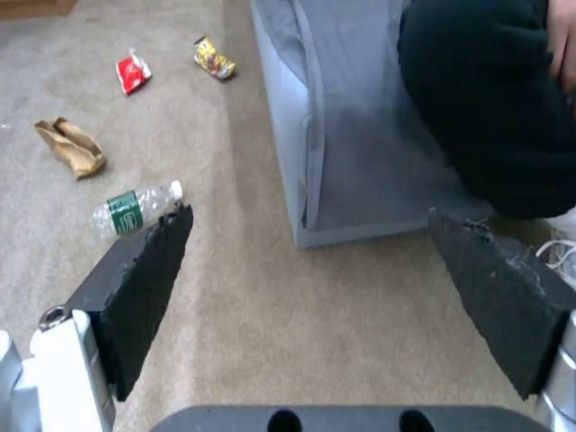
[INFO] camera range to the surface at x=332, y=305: 553 millimetres
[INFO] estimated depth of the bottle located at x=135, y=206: 614 millimetres
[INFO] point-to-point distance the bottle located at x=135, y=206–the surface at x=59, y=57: 836 millimetres
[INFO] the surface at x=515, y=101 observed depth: 316 millimetres
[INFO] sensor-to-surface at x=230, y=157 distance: 782 millimetres
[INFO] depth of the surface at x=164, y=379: 484 millimetres
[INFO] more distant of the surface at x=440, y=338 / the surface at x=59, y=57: The surface at x=59, y=57
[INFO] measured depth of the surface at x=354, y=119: 380 millimetres
